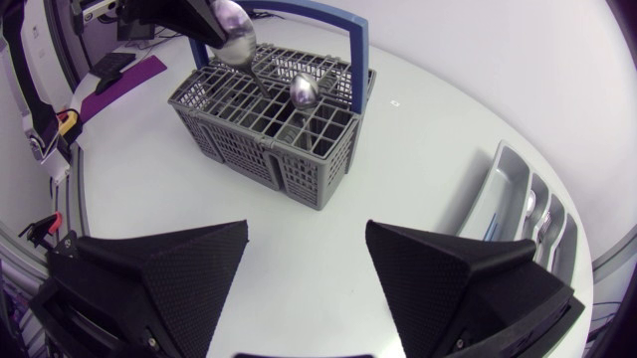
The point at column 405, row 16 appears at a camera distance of 523 millimeters.
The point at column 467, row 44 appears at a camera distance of 440 millimeters.
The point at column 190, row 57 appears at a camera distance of 596 millimeters.
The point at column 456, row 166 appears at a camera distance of 337 millimeters.
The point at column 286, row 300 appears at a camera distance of 211 millimeters.
